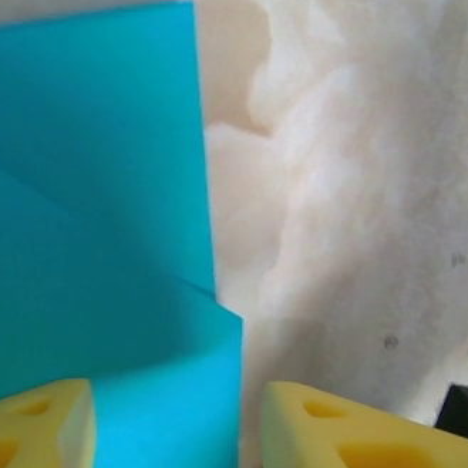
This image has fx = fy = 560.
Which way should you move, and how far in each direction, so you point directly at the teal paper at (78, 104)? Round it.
left by 0.01 m, then up by 0.05 m
